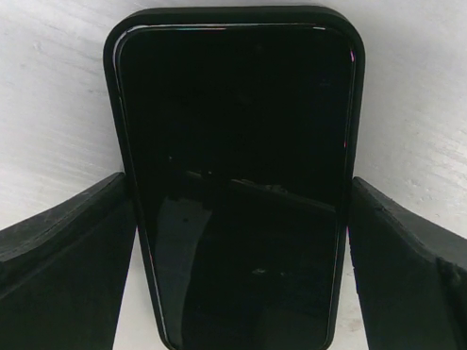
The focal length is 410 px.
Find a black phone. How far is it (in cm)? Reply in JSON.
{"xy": [235, 79], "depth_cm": 12.2}
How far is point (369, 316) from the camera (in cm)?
11.5
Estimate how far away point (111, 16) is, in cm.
12.3
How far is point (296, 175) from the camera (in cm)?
13.8
